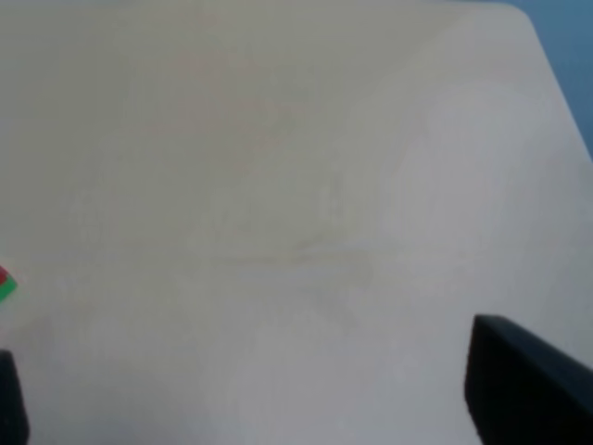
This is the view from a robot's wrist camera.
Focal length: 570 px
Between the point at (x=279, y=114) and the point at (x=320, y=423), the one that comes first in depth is the point at (x=320, y=423).
